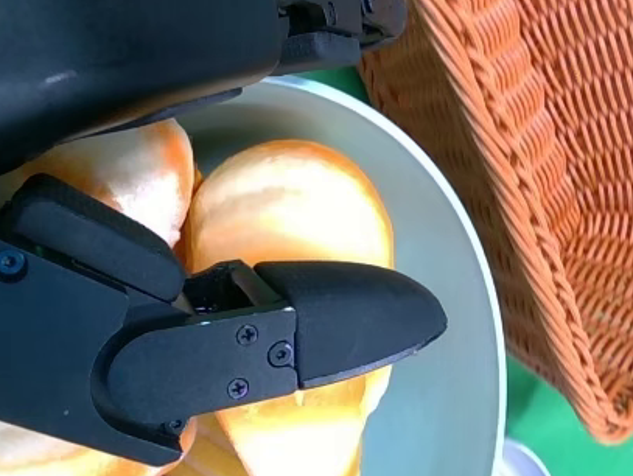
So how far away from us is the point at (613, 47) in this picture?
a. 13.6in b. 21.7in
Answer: a. 13.6in
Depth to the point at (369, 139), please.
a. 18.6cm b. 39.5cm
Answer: a. 18.6cm
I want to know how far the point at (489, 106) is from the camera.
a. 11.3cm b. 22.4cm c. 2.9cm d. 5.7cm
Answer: b. 22.4cm
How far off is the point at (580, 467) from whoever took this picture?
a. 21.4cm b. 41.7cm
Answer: b. 41.7cm
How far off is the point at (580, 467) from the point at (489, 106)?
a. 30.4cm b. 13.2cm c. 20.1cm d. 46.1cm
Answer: a. 30.4cm
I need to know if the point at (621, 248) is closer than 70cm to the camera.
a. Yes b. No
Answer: a. Yes
